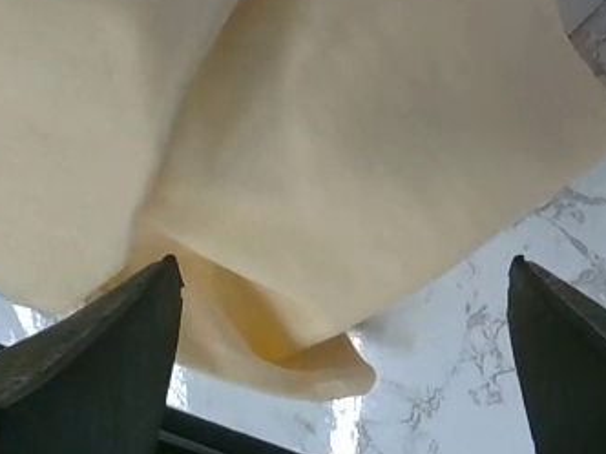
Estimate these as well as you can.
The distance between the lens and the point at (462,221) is 7 inches.
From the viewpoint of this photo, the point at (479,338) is 10 inches away.
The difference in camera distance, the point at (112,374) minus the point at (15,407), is 1 inch.
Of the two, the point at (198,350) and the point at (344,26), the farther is the point at (198,350).
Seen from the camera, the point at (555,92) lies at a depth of 7 inches.
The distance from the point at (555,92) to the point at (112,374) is 5 inches.
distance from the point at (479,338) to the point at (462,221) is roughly 3 inches
